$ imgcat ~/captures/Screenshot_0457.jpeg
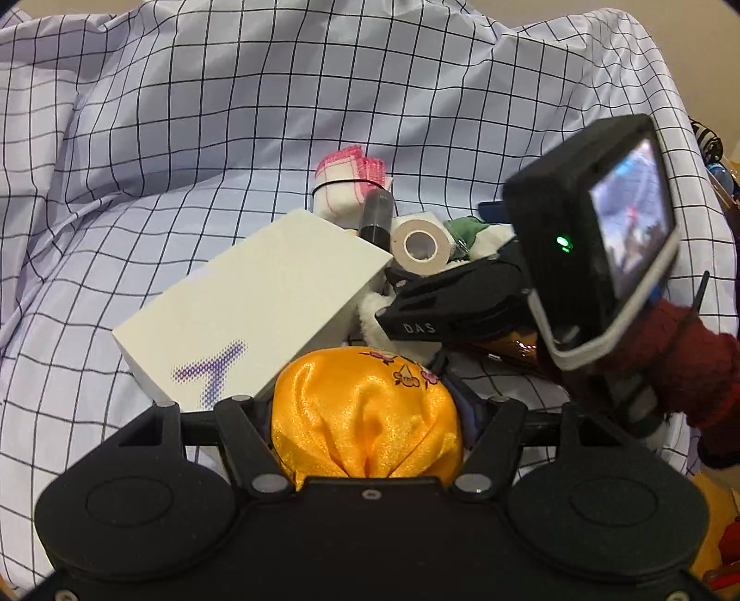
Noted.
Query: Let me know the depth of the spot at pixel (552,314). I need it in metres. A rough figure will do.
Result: 0.11
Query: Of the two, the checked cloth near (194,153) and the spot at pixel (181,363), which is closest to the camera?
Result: spot at pixel (181,363)
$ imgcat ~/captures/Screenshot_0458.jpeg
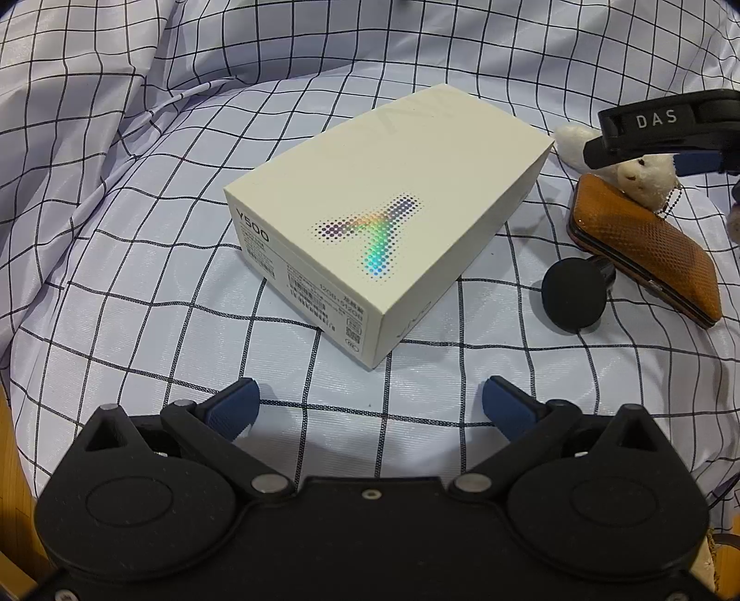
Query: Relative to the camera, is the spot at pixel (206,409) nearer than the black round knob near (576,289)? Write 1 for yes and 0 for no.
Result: 1
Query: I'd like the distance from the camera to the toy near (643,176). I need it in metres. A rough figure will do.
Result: 0.19
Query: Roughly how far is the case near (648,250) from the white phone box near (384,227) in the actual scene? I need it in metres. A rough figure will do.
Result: 0.19
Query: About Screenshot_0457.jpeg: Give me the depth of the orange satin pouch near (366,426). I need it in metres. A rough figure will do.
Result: 0.10
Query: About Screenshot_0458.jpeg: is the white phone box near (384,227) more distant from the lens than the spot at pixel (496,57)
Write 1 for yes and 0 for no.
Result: 0
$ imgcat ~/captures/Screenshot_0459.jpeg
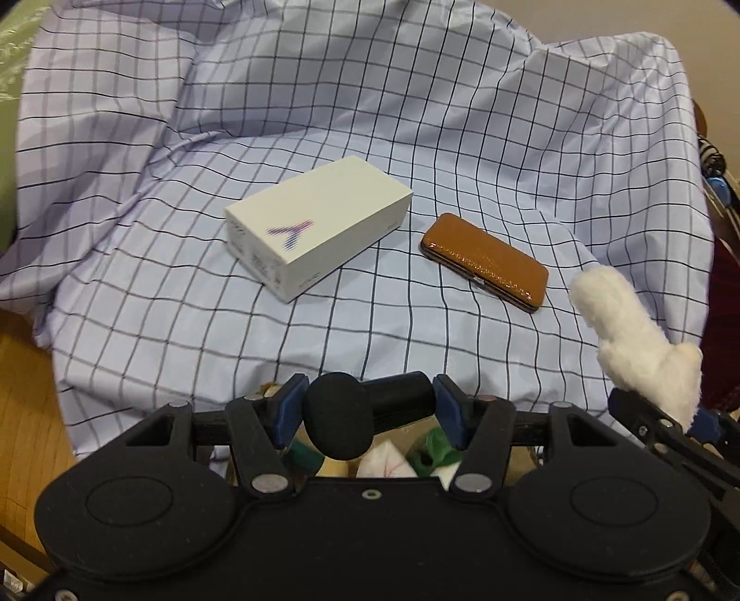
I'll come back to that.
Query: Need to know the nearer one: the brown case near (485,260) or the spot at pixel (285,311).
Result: spot at pixel (285,311)
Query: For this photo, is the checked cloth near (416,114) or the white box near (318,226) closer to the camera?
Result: white box
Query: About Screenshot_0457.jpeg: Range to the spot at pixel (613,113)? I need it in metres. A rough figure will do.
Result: 0.35
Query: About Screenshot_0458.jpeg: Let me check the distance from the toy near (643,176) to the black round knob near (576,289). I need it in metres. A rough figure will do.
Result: 0.15
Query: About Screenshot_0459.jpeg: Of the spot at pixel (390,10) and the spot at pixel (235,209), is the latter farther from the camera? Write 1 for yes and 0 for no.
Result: 0
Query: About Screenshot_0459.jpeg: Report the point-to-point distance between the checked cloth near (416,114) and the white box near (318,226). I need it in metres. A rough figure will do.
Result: 0.30
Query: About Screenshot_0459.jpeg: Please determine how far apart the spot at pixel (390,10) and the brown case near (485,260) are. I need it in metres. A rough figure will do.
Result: 0.38
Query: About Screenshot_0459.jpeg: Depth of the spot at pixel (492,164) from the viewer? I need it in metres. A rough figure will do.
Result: 0.49
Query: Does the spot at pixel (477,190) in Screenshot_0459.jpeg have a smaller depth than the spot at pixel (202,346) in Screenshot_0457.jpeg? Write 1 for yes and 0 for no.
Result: 0
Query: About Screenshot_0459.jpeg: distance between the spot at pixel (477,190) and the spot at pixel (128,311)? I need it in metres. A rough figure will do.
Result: 0.48
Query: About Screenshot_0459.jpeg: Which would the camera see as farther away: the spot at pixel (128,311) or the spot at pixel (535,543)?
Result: spot at pixel (128,311)
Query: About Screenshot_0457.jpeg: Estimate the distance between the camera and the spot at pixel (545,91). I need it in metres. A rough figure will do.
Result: 0.33
